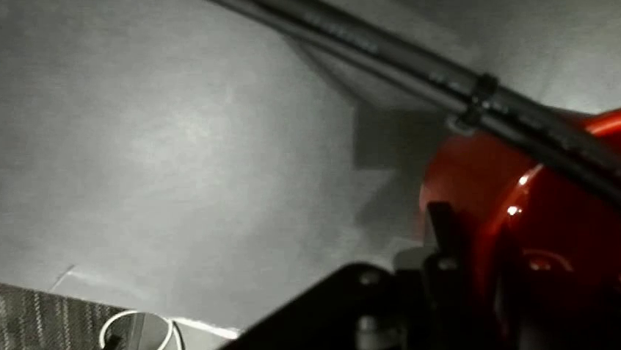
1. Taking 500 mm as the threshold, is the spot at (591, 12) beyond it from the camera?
No.
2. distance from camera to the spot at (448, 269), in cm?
12 cm.
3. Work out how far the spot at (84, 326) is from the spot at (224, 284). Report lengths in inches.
45 in.
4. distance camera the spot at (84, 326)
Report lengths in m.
1.27 m.
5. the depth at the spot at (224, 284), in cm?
27 cm.
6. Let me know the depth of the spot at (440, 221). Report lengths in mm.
149 mm.
